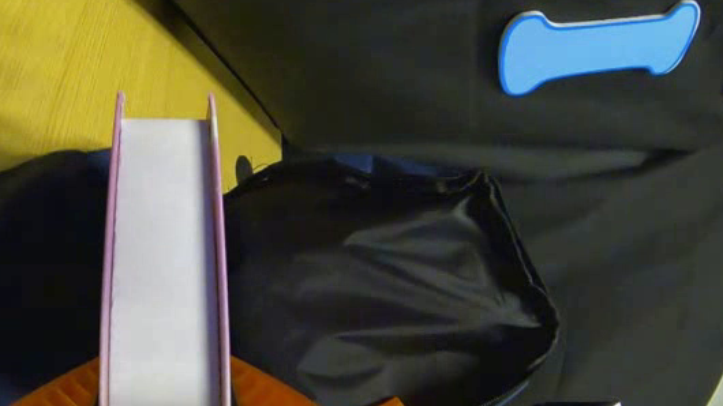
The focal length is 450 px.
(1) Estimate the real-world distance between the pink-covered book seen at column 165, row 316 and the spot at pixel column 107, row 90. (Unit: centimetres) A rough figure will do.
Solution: 29 centimetres.
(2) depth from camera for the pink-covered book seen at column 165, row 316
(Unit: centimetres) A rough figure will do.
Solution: 10 centimetres.
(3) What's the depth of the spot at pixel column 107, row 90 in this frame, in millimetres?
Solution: 296 millimetres.
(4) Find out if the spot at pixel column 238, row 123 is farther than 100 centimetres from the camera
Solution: No.
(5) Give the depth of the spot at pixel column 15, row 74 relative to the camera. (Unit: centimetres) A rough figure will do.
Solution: 20 centimetres.
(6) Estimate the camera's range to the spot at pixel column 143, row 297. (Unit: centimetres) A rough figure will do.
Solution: 10 centimetres.
